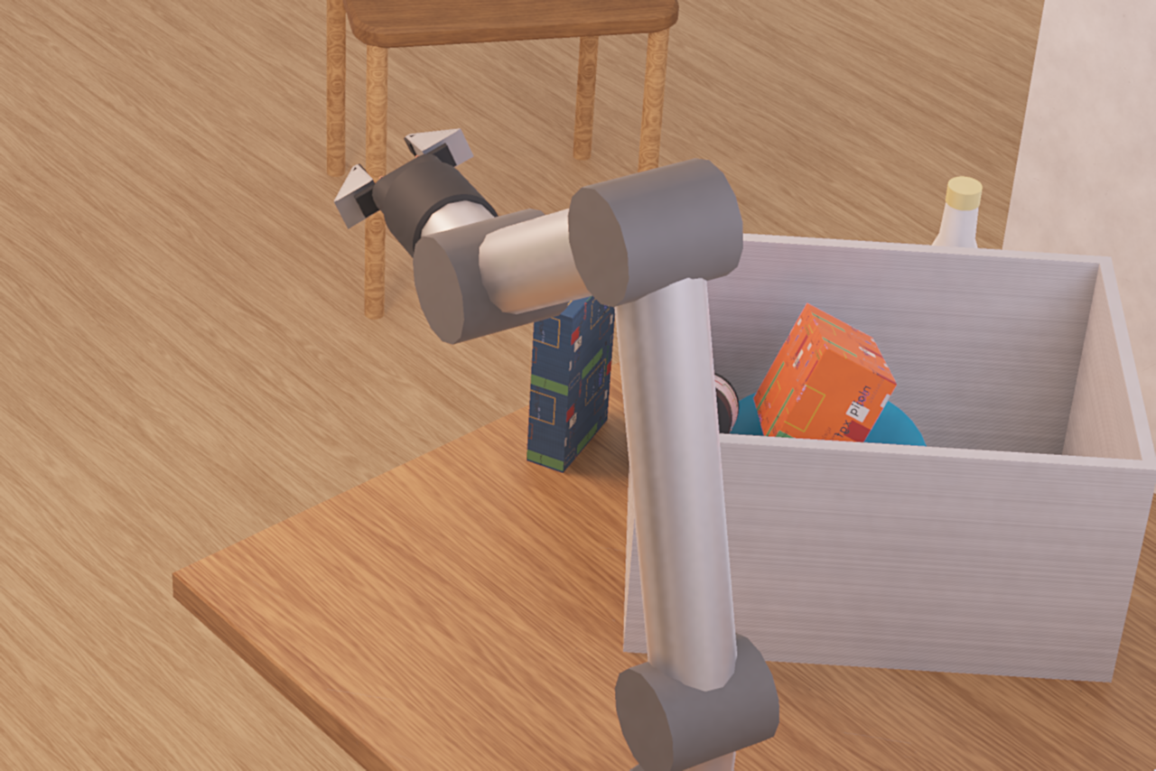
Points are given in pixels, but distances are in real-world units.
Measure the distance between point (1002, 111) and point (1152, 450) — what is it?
232.9cm

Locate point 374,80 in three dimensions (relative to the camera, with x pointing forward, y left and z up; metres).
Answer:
(3.620, 0.268, 0.401)

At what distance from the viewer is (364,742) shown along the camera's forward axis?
2.150 meters

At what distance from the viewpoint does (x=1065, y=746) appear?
218.8 cm

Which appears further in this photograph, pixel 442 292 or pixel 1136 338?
pixel 1136 338

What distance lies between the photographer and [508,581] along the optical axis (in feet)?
7.595

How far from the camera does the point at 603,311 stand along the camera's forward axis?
240.6cm

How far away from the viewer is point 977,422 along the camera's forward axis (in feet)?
8.072

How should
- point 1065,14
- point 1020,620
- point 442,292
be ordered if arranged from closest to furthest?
point 442,292, point 1020,620, point 1065,14

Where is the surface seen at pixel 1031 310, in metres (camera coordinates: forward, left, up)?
(2.388, -0.394, 0.065)

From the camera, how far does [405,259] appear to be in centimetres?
397.1

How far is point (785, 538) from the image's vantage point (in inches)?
85.65

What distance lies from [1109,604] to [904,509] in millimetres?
193

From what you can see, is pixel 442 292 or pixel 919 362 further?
pixel 919 362

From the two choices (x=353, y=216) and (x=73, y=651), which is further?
(x=73, y=651)

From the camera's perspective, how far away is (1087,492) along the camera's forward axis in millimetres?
2138

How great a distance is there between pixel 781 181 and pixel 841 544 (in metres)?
2.070

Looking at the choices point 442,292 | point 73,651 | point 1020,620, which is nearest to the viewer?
point 442,292

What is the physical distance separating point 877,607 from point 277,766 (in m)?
1.104

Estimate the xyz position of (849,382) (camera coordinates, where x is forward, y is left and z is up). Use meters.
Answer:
(2.170, -0.214, 0.002)

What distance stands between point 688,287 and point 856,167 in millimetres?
2420

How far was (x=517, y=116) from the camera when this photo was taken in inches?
169.84

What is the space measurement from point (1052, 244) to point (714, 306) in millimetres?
645
